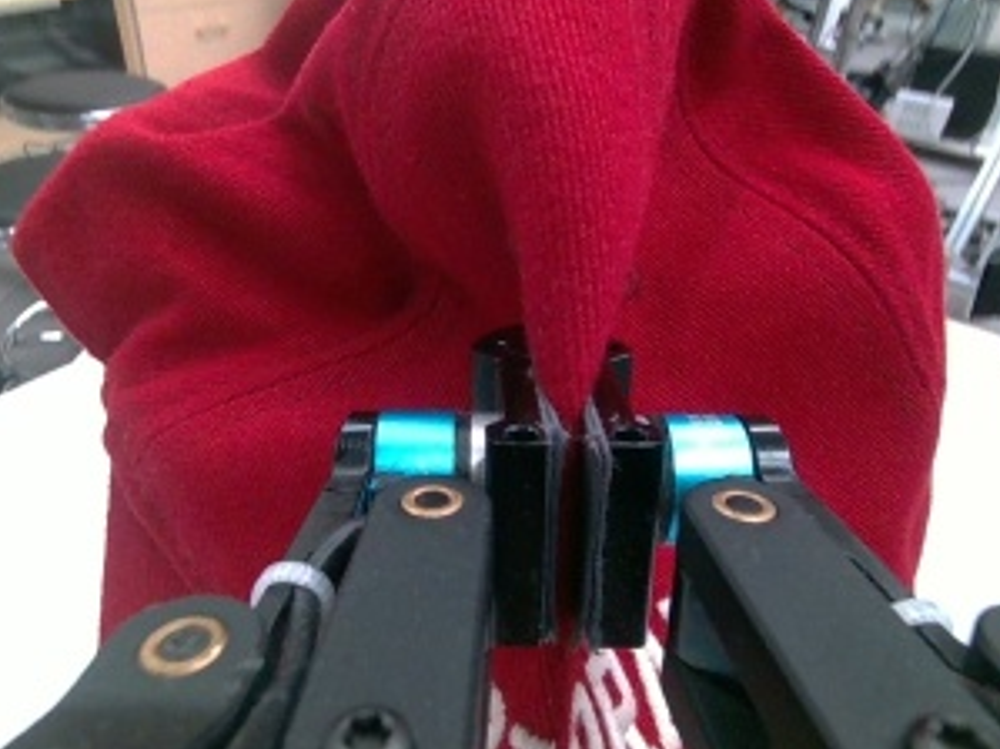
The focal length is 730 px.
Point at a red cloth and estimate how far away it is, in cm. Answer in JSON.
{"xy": [540, 142], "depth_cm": 9.0}
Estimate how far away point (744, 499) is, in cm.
7.4
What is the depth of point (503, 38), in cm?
9.0
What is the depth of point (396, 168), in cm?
10.9
